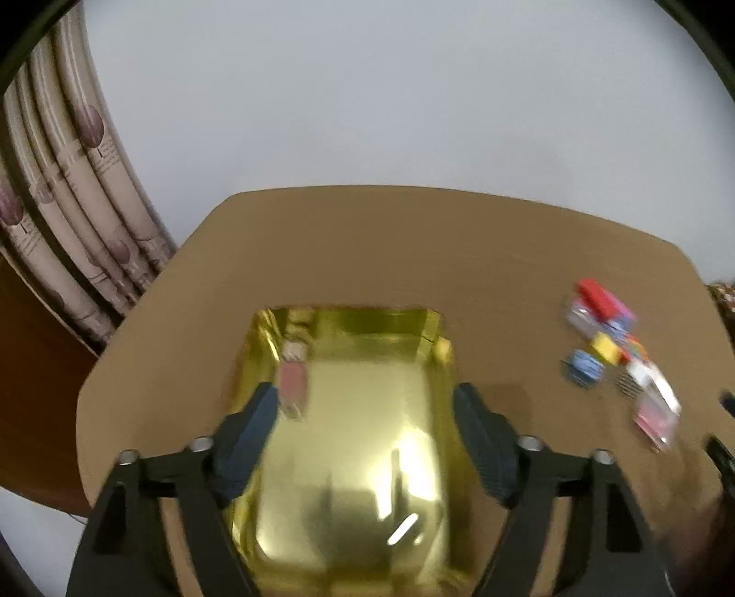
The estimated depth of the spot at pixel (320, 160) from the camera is 48.5cm.
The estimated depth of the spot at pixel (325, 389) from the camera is 25.8cm.
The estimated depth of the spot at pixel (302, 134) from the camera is 44.2cm.
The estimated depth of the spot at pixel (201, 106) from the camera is 38.5cm.
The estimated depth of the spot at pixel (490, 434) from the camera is 8.0cm.
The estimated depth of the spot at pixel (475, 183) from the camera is 46.4cm.
